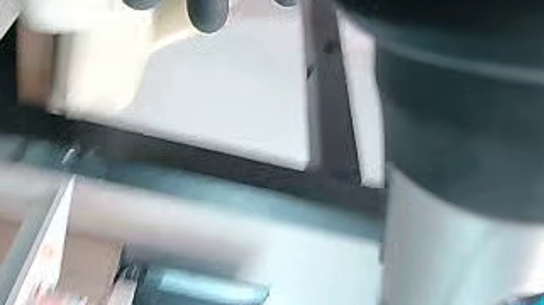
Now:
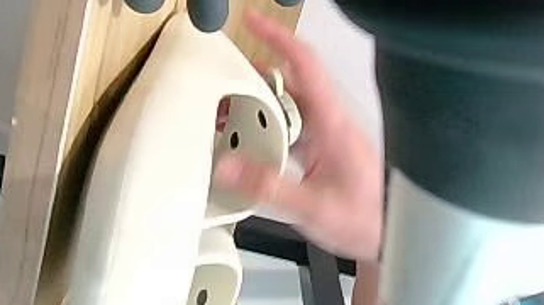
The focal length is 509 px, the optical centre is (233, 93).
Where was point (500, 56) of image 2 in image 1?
on the gripper
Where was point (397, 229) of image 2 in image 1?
on the gripper
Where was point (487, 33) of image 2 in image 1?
on the gripper
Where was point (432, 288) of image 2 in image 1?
on the gripper
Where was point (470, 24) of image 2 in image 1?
on the gripper
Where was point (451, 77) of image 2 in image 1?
on the gripper
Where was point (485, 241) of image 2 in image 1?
on the gripper
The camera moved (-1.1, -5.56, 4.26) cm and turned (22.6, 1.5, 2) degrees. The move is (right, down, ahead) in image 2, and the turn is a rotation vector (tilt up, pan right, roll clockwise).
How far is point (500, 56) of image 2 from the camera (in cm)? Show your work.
In image 1: it moves with the camera, so can't triangulate
Depth ≈ 4.9 cm
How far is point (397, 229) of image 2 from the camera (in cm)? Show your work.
In image 1: it moves with the camera, so can't triangulate
Depth ≈ 6.7 cm
